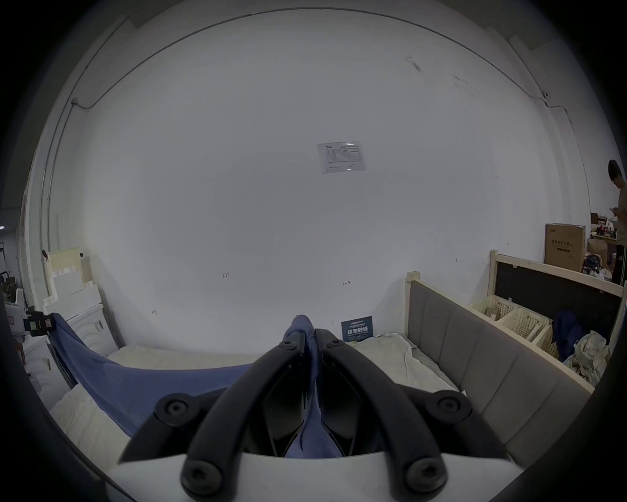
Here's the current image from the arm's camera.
Estimate the distance that separates pixel (383, 259) and pixel (254, 254). [cm]
approximately 65.5 cm
Estimate the distance that separates pixel (177, 143) and pixel (327, 95). [cm]
approximately 91.6 cm
Estimate the distance that separates pixel (375, 279) and pixel (322, 258). [cm]
approximately 30.3 cm
Which one's further back, pixel (375, 279) or pixel (257, 380)?
pixel (375, 279)
Report the depth value at pixel (177, 143). [cm]
approximately 77.8 cm
